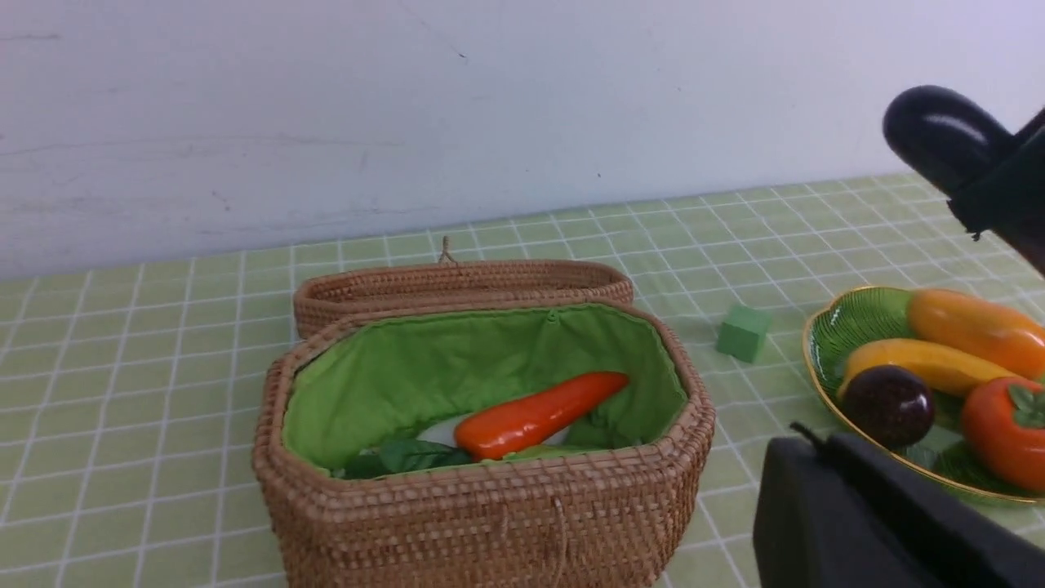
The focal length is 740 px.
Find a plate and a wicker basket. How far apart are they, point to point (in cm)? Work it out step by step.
Plate: pixel (861, 319), depth ≈ 66.9 cm
Wicker basket: pixel (571, 521), depth ≈ 40.3 cm
Difference across the image ≈ 29.6 cm
Depth difference = 66.9 − 40.3 = 26.6 cm
Total distance = √(difference across the image² + depth difference²) = √(29.6² + 26.6²) = 39.8 cm
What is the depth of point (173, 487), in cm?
52.8
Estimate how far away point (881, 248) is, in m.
0.828
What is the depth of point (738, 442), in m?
0.580
